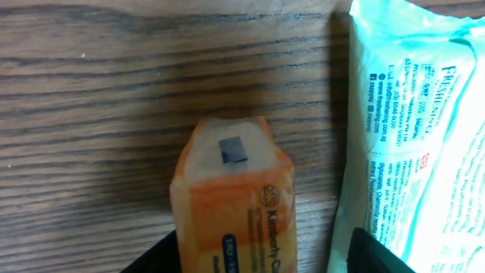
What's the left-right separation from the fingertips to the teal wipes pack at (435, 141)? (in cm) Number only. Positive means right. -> 5.5
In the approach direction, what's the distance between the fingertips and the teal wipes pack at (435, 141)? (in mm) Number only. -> 6
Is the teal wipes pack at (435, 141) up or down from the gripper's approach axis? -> up
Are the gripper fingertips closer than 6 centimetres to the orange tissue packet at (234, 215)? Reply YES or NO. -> YES
